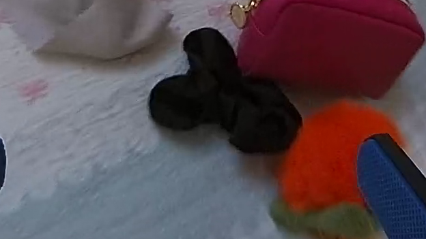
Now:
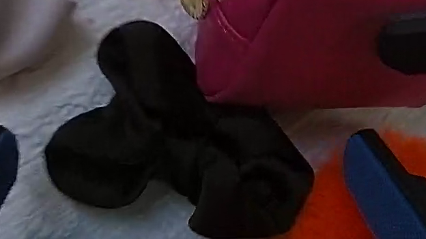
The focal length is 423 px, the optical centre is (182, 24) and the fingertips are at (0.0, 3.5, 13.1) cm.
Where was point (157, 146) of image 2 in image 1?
[213, 96]
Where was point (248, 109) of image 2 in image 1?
[265, 81]
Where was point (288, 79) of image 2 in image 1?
[289, 61]
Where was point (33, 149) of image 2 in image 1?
[139, 98]
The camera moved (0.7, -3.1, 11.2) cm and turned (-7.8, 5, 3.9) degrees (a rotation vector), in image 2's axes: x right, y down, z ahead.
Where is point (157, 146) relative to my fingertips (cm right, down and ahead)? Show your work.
Match in image 1: (213, 96)
Lens distortion: small
Corrected for the turn = (213, 96) rotated by (7.8, -5, -3.9) degrees = (179, 37)
Disparity in y = 37 - 146 = -109 px
Pixels from centre = 37 - 24 = 13 px
Depth = (focal length * move down - pixels from centre * move ahead) / disparity = (423 * (-3.1) - 13 * 11.2) / (-109) = (-1311.3 - 145.6) / (-109) = -1456.9 / (-109) = 13.4 cm
Right of the camera = (x - centre x) * depth / focal length = (157 - 182) * 13.4 / 423 = -0.8 cm
Down from the camera = (y - centre y) * depth / focal length = (146 - 24) * 13.4 / 423 = 3.9 cm
Offset = (right, down, depth) - fingertips = (-0.8, 3.9, 13.4) - (0.0, 3.5, 13.1) = (-0.8, 0.4, 0.3) cm
Would closing now pinch that exact spot? yes
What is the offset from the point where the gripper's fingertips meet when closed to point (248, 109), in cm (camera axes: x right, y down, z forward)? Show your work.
Match in image 1: (265, 81)
Lens distortion: small
Corrected for the turn = (265, 81) rotated by (7.8, -5, -3.9) degrees = (228, 18)
Disparity in y = 18 - 109 = -91 px
Pixels from centre = 18 - 24 = -6 px
Depth = (focal length * move down - pixels from centre * move ahead) / disparity = (423 * (-3.1) - (-6) * 11.2) / (-91) = (-1311.3 - (-67.2)) / (-91) = -1244.1 / (-91) = 13.7 cm
Right of the camera = (x - centre x) * depth / focal length = (248 - 182) * 13.7 / 423 = 2.1 cm
Down from the camera = (y - centre y) * depth / focal length = (109 - 24) * 13.7 / 423 = 2.8 cm
Offset = (right, down, depth) - fingertips = (2.1, 2.8, 13.7) - (0.0, 3.5, 13.1) = (2.1, -0.7, 0.6) cm
Would closing now pinch that exact spot? maybe
